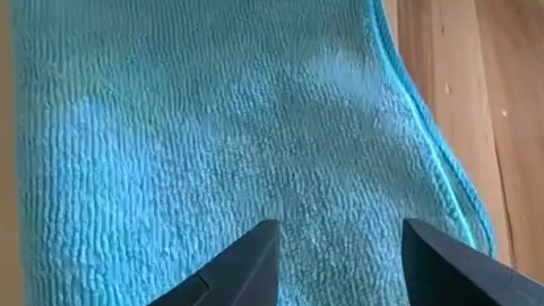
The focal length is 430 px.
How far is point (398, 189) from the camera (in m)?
0.17
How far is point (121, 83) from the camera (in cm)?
16.9
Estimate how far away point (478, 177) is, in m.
0.18
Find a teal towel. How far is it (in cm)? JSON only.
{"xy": [223, 111], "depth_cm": 17.2}
